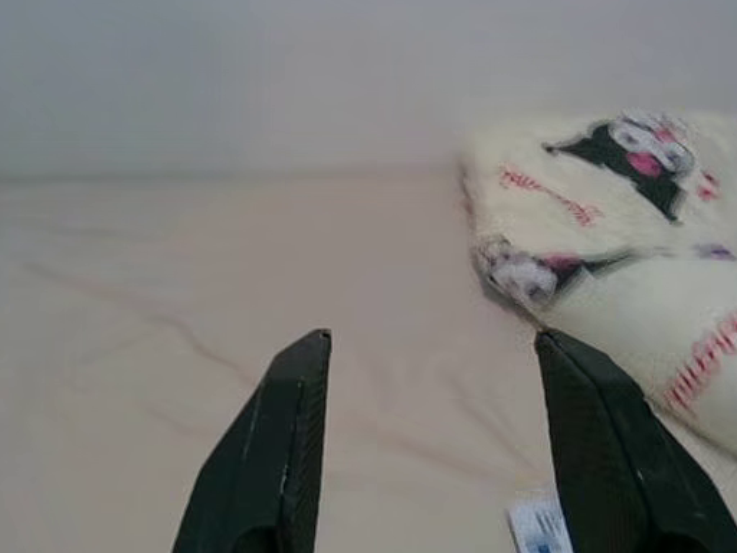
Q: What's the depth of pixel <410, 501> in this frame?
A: 52.3 centimeters.
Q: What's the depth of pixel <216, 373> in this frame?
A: 67.7 centimeters.
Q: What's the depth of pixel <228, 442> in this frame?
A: 7.8 centimeters.
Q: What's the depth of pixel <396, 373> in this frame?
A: 65.8 centimeters.
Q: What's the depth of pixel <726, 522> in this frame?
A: 6.7 centimeters.
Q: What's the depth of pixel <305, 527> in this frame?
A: 8.0 centimeters.
